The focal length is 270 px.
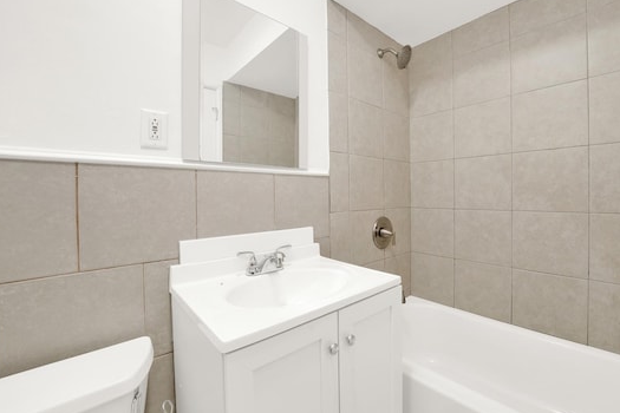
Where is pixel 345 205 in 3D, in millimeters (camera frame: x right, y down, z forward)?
(199, -6, 1404)

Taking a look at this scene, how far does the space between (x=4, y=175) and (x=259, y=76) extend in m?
0.85

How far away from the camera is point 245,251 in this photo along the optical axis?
1.06 meters

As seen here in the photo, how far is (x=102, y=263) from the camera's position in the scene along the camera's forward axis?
2.68 feet

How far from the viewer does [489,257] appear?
1.44 metres

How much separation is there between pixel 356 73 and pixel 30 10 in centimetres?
123

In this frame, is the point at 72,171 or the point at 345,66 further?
the point at 345,66

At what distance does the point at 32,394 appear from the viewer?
60 cm

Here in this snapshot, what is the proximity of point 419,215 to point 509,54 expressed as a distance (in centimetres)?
102

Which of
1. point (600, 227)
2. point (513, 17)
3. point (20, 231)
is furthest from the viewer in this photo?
point (513, 17)

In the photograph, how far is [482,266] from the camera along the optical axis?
4.83ft

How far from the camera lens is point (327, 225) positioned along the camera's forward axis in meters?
1.33

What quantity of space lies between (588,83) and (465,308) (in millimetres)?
1305

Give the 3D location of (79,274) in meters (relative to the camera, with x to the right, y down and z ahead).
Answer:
(-0.63, 0.18, 0.79)

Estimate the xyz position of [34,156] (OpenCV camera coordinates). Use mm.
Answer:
(-690, -130, 729)

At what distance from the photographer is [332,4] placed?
4.36 ft

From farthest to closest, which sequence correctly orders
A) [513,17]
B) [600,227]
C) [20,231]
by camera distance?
[513,17] → [600,227] → [20,231]

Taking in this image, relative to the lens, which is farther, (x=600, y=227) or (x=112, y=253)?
(x=600, y=227)

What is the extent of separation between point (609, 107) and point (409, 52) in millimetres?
951

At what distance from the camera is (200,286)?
35.9 inches

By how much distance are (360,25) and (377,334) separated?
156cm

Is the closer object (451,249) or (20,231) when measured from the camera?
(20,231)

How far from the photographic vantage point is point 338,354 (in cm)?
73
